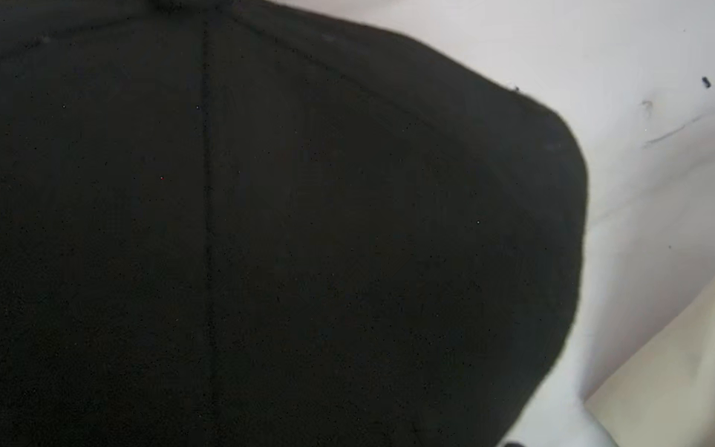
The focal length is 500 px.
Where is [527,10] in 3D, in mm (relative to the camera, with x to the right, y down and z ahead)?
(69, -84, 221)

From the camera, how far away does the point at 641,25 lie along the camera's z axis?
0.814ft

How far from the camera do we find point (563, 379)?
19.8cm

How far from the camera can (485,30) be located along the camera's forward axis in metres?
0.210

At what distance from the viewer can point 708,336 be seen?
0.192 meters

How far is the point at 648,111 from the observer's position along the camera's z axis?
0.786 feet

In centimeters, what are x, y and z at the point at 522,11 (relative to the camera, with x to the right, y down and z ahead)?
(6.6, -8.4, 22.0)

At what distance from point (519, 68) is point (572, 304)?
14.1cm

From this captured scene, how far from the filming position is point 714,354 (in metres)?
0.192

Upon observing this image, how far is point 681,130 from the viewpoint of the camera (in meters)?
0.246

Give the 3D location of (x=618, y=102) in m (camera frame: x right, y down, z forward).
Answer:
(0.107, -0.049, 0.233)

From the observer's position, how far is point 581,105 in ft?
0.736

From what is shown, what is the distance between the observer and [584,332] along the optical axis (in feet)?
0.675
